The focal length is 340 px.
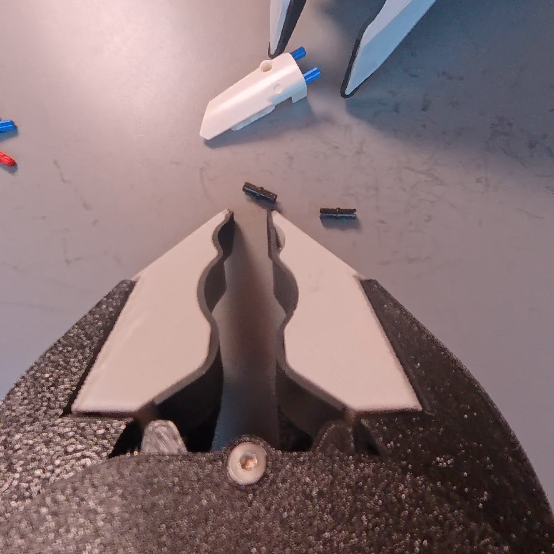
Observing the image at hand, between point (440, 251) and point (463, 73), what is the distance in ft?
0.308

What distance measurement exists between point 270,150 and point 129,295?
10.3 centimetres

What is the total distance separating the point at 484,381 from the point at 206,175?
0.493 feet

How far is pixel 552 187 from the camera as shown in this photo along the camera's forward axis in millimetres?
161

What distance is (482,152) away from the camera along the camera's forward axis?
0.162 m

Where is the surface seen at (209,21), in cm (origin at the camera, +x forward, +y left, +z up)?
(16.7, 3.6, 13.7)

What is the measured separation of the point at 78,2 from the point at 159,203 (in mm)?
127

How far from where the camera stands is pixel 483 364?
14.9 cm

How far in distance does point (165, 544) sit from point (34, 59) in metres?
0.219

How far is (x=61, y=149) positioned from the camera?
154 mm

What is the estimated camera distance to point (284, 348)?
7.9cm

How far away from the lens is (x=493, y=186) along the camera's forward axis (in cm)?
16.0

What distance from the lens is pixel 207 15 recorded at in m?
0.167

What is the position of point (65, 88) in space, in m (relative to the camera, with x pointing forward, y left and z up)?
(0.158, 0.109, 0.097)

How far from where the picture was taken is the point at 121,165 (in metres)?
0.154

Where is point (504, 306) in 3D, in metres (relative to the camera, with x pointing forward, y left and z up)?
(0.152, -0.097, -0.012)

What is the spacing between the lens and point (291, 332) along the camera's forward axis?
82 millimetres
